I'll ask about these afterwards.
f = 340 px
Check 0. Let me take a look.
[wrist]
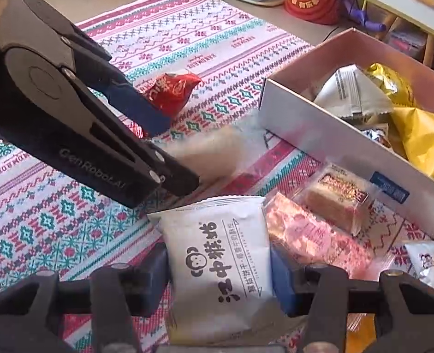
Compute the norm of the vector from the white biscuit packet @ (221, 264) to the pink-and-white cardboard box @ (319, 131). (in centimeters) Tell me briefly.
Looks like 16.0 cm.
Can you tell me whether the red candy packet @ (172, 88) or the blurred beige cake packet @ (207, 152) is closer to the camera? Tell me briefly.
Going with the blurred beige cake packet.
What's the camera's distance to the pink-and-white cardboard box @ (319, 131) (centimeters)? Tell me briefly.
Depth: 25.5 cm.
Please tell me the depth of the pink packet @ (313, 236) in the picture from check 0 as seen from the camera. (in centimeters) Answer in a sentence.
The depth is 19.1 cm.
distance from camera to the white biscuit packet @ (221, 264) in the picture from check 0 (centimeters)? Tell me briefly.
Looks like 13.2 cm.
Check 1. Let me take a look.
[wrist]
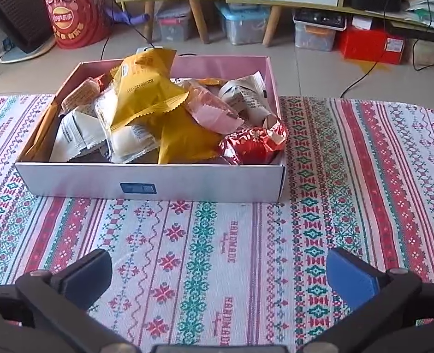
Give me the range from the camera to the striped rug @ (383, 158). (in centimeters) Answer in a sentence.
The camera is 34.4 cm from the striped rug @ (383, 158).
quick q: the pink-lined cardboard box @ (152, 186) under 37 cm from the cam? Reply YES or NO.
YES.
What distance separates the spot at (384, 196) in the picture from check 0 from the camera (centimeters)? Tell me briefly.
Approximately 23.9 cm.
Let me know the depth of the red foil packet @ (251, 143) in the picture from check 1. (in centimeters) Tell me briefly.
Maybe 28.3 cm.
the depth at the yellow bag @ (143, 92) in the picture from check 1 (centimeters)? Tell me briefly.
Close to 28.4 cm.
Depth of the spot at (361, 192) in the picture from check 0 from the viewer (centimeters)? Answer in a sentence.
It's 22.2 cm away.
